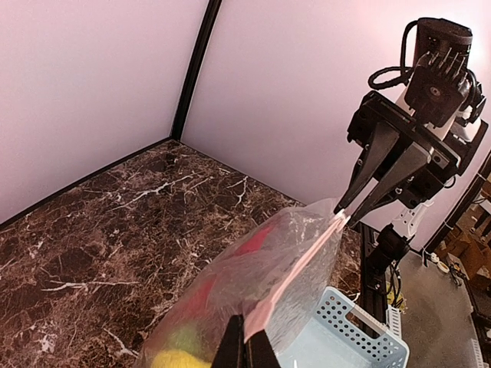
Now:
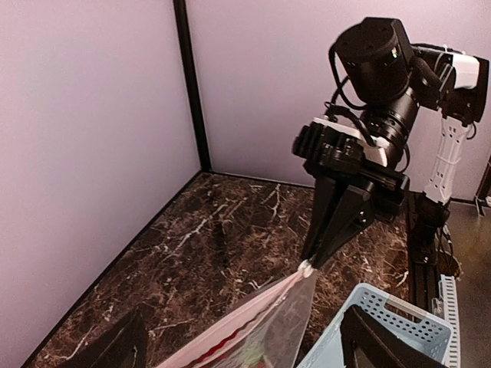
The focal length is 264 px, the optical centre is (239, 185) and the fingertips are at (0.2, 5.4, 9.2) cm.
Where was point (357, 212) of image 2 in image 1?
[410, 175]
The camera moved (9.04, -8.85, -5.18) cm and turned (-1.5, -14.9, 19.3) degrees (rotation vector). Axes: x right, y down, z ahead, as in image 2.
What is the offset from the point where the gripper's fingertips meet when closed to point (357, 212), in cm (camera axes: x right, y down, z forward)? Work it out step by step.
In image 1: (410, 175)
Lens distortion: too large to triangulate
Depth ≈ 20.1 cm
Right of the camera ≈ 9.7 cm
Down from the camera ≈ 2.3 cm
Offset = (right, down, depth) − fingertips = (9.7, 2.3, 20.1) − (0.2, 5.4, 9.2) = (9.5, -3.1, 10.9) cm
Would the fingertips close on that exact spot? no
